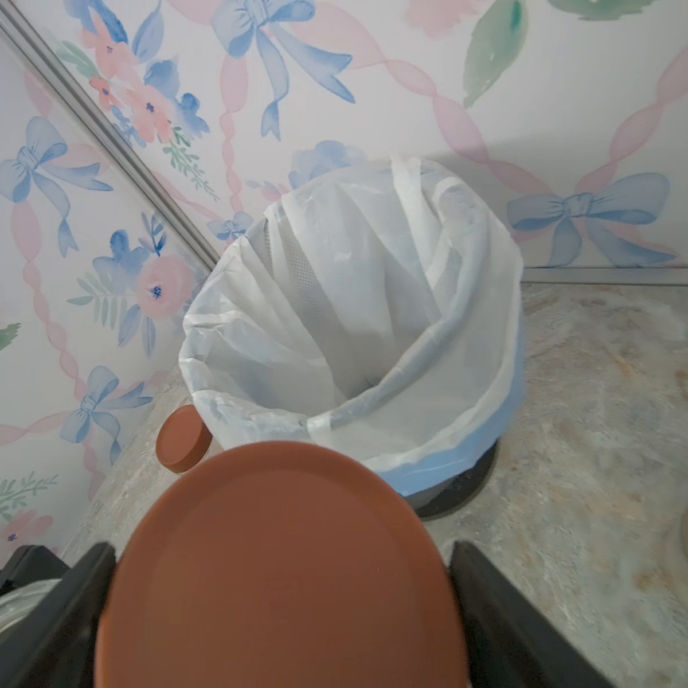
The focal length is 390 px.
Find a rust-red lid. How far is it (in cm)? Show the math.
Position in the image: (283, 581)
Endpoints: (118, 565), (443, 565)
Apparent size = 443 - 118 = 325 px
True size ~ 7.3 cm
Distance = focal length * true size / apparent size = 390 * 7.3 / 325 = 8.8 cm
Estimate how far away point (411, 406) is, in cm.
21.9
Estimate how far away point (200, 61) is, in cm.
51.7
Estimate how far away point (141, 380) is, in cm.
82.8
